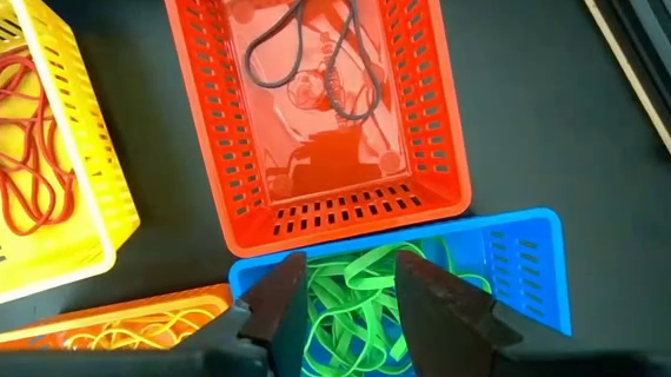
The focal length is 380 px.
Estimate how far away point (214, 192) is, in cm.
17.5
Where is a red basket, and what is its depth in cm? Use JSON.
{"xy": [323, 113], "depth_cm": 22.1}
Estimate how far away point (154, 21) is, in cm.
22.4
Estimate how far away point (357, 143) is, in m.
0.221
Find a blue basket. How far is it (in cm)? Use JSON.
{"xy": [524, 278], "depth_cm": 19.7}
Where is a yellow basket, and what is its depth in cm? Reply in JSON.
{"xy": [42, 255], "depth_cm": 23.8}
